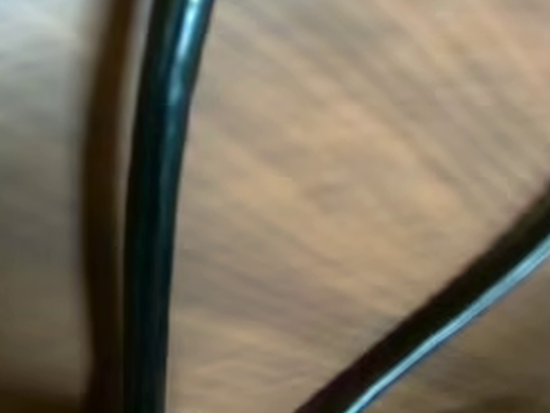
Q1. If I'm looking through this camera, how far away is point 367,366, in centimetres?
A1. 11.7 cm

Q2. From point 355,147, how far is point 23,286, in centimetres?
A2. 4.3 cm

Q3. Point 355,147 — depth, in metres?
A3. 0.091 m

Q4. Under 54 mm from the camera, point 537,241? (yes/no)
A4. No

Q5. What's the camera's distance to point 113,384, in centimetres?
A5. 8.7 cm

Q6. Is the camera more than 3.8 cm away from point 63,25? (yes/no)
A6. Yes

